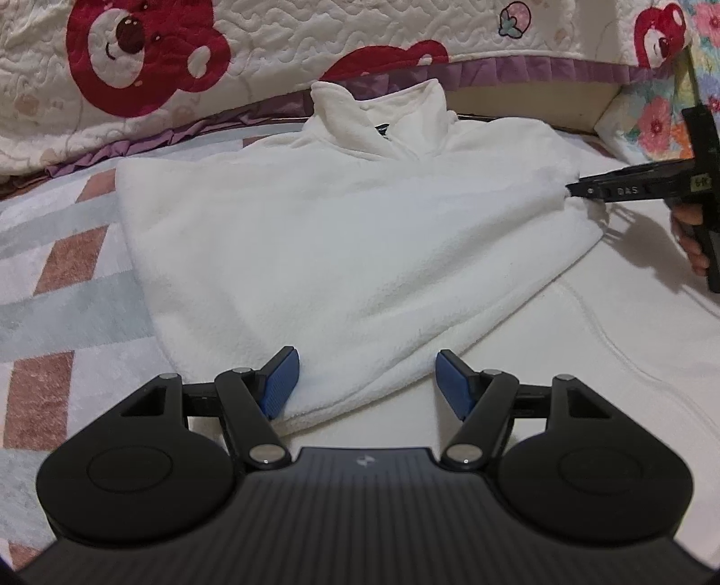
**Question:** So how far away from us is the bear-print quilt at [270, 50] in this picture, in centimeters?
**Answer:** 33.6 cm

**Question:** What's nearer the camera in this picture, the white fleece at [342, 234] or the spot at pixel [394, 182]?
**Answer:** the white fleece at [342, 234]

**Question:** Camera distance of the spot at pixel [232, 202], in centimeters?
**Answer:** 21.8 cm

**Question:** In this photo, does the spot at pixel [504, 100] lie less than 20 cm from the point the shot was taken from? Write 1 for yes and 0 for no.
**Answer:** 0

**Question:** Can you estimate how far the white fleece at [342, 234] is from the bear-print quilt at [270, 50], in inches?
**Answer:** 11.8 in

